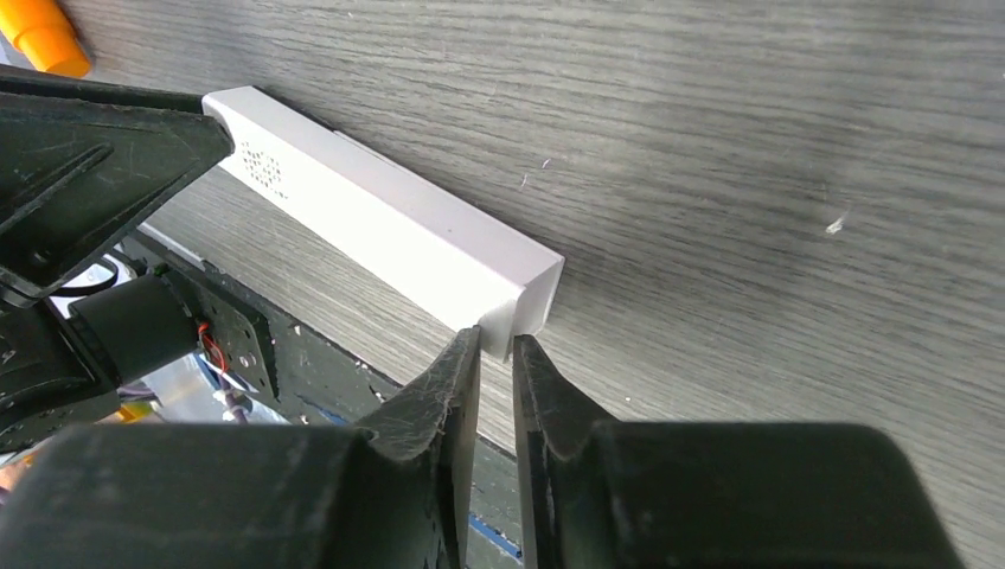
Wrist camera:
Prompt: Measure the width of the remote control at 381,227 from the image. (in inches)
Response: I'd put it at 1.4 inches.

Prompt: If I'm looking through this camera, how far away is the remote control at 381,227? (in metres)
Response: The depth is 0.157 metres.

